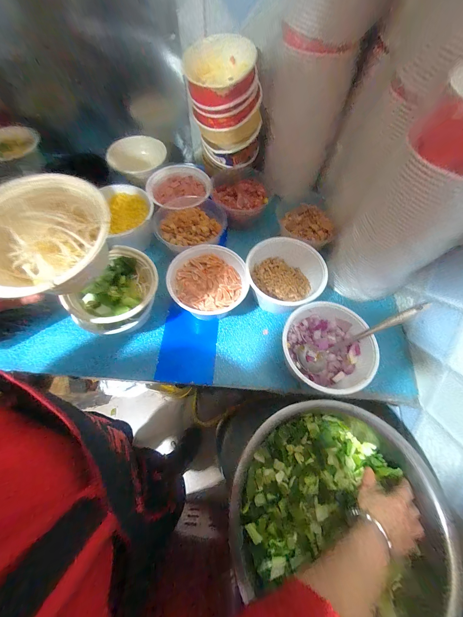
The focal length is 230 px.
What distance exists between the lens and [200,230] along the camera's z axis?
0.573 metres

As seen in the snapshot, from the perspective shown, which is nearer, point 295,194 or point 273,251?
point 273,251

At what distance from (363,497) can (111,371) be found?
50.1cm

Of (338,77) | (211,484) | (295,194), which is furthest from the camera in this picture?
(211,484)

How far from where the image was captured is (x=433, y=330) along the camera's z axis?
1.534 ft

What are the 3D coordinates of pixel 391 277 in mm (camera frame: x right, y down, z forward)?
(329, -63, 475)

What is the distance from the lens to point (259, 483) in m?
0.426

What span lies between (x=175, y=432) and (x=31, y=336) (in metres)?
0.827

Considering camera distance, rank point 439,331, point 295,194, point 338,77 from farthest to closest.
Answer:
point 295,194, point 338,77, point 439,331

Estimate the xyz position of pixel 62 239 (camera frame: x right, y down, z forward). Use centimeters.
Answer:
(-20.2, -8.3, 27.7)

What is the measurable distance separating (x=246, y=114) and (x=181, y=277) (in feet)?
1.404

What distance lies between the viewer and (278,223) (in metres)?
0.617

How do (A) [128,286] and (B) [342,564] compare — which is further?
(A) [128,286]

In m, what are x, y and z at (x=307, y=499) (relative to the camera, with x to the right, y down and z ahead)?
(0.139, 0.352, 0.425)

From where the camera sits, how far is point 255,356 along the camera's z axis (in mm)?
505

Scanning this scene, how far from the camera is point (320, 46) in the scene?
0.466 metres

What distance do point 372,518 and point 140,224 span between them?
0.687 meters

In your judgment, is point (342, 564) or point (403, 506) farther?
point (403, 506)

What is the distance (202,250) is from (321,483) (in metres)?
0.525

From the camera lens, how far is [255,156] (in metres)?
0.651

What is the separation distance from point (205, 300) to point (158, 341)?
145mm

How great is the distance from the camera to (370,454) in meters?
0.463

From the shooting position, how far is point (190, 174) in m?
0.669
